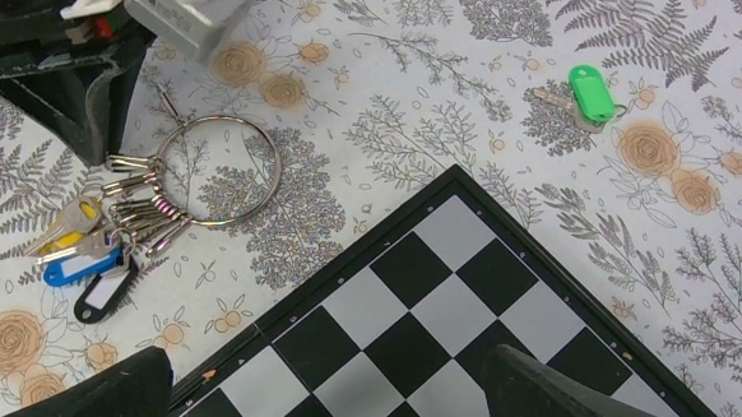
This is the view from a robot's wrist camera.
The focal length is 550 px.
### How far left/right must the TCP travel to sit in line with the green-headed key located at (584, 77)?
17.8 centimeters right

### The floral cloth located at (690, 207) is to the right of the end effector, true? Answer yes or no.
Yes

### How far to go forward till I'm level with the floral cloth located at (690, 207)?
About 18.7 centimeters

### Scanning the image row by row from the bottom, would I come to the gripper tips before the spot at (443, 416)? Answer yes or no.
No

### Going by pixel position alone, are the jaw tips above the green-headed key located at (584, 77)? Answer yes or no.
No

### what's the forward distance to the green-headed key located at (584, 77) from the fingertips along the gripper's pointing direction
About 27.6 centimeters

